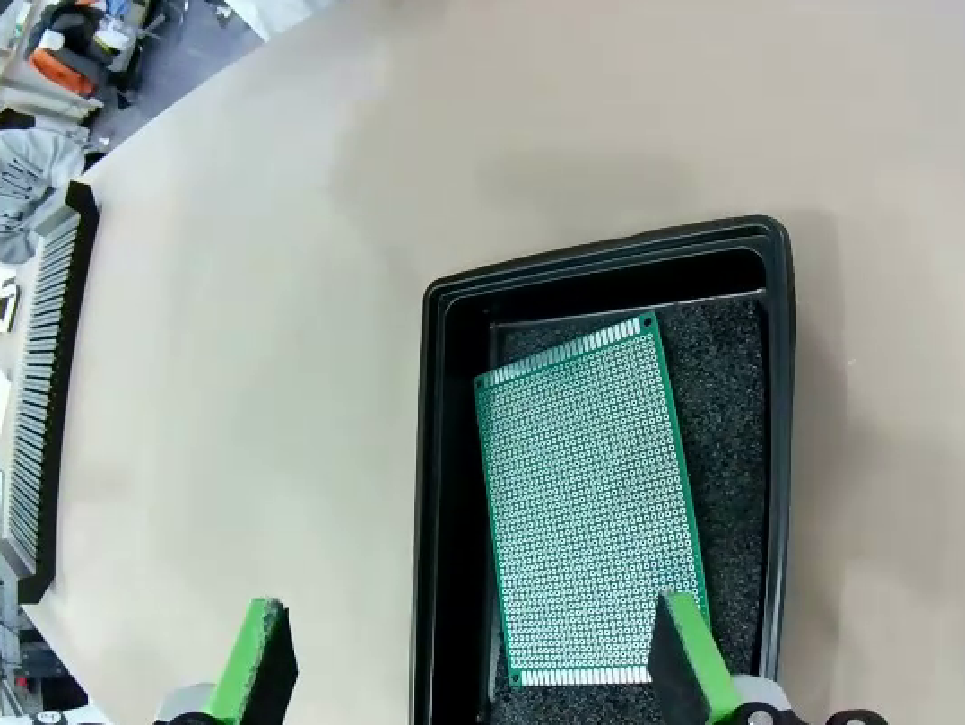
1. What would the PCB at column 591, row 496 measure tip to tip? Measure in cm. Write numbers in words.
twelve centimetres
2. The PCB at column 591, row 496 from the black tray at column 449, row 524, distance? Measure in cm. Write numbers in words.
six centimetres
